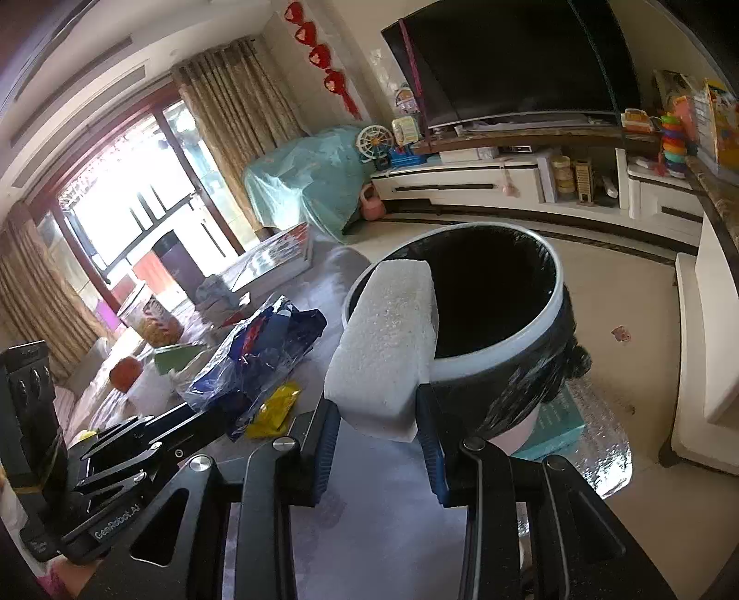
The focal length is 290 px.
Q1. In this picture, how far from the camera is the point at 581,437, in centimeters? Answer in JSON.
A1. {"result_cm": 29.2}

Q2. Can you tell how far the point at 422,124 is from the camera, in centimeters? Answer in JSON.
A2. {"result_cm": 129.1}

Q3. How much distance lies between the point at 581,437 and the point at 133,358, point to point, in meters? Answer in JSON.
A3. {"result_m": 0.815}

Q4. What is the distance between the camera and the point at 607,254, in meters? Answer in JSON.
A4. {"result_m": 0.732}

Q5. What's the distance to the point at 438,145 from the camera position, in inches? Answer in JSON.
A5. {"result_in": 46.0}

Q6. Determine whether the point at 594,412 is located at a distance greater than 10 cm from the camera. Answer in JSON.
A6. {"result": true}

